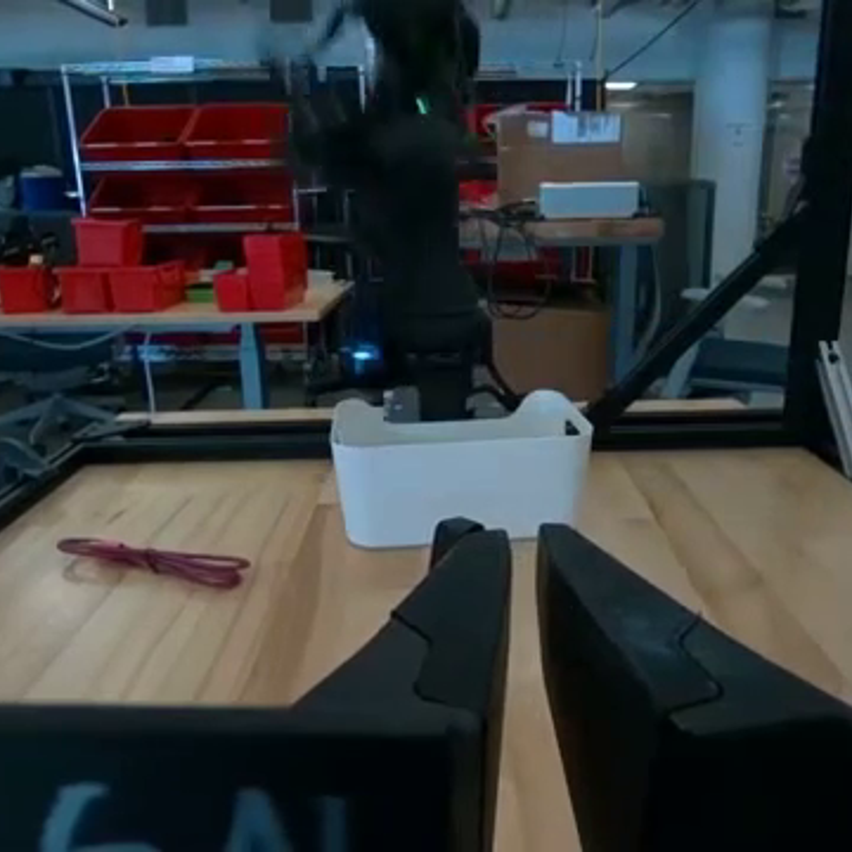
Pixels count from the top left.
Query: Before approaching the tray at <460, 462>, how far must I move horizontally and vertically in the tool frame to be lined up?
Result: left by 0.015 m and down by 0.151 m
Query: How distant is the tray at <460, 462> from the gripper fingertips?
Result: about 0.440 m
